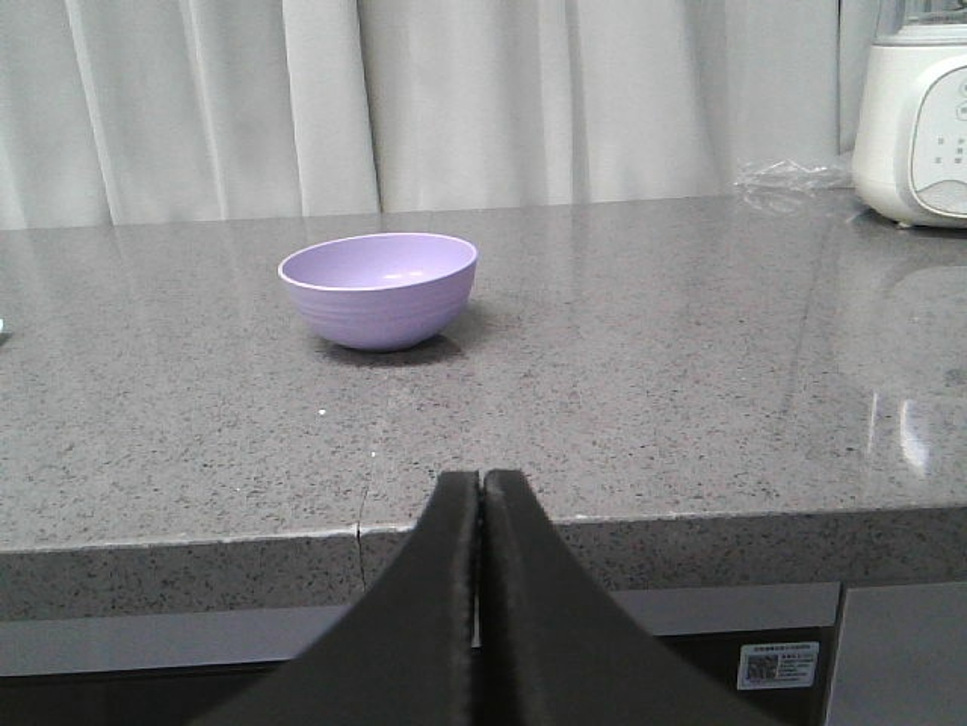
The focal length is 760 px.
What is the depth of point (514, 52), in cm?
86.5
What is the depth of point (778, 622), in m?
0.375
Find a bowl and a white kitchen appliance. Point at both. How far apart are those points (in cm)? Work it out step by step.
Bowl: at (370, 291), depth ≈ 45.0 cm
White kitchen appliance: at (911, 135), depth ≈ 67.2 cm
Gap in the image plane ≈ 46.5 cm
Depth gap = 67.2 − 45.0 = 22.2 cm
Distance = √(gap in the image plane² + depth gap²) = √(46.5² + 22.2²) = 51.5 cm
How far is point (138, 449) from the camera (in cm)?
40.1
